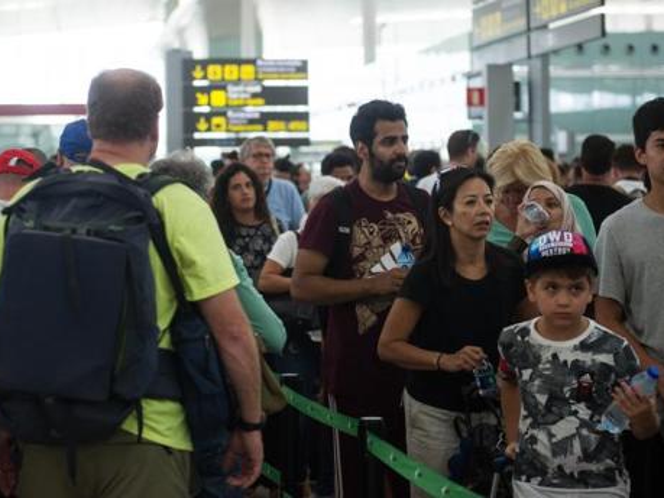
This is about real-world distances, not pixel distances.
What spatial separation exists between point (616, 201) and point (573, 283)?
129 inches

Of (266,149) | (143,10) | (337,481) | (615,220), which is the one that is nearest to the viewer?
(615,220)

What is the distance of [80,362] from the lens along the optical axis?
11.3 feet

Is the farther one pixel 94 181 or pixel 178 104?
pixel 178 104

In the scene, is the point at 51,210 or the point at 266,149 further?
the point at 266,149

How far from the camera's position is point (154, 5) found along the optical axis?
25.7m

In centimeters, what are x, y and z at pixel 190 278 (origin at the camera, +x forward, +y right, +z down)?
(366, -36, 7)

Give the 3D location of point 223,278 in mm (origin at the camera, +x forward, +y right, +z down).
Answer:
(3687, -275, 75)

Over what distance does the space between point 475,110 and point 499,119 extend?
24.2 inches

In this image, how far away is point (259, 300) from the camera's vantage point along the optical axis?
15.8 feet

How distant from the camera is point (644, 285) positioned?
4.88 m

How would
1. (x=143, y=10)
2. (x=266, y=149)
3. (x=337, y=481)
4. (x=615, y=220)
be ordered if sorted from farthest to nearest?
1. (x=143, y=10)
2. (x=266, y=149)
3. (x=337, y=481)
4. (x=615, y=220)

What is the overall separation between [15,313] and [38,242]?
18 centimetres

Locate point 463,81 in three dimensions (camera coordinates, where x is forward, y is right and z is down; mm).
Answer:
(27372, 2489, -3160)

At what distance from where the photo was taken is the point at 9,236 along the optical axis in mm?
3546

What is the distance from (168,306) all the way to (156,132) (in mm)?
490

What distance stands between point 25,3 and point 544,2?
9.89 m

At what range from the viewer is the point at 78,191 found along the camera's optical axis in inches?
141

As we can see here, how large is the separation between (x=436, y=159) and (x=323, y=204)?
731cm

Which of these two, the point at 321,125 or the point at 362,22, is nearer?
the point at 362,22

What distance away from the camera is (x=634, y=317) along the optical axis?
4954 mm

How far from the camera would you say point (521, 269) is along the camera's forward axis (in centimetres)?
510

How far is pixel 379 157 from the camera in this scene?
5.75 metres
